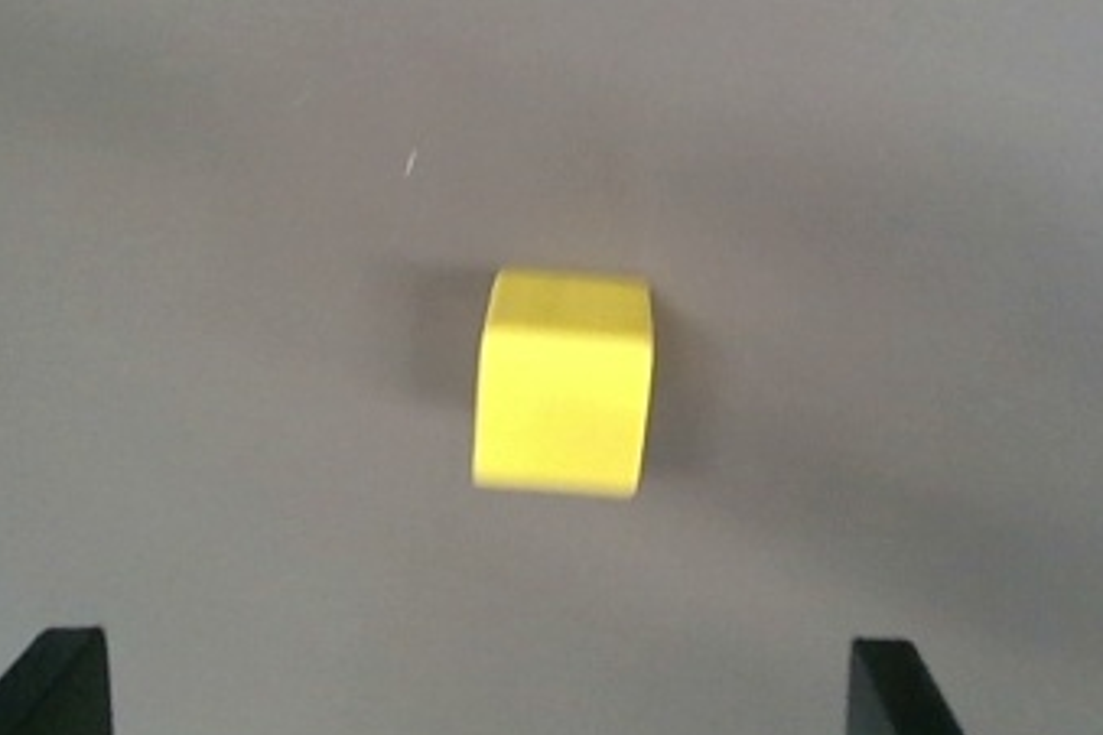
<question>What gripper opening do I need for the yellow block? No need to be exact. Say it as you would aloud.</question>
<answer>Five centimetres</answer>
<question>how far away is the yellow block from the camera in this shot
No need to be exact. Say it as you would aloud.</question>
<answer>Thirty-six centimetres</answer>
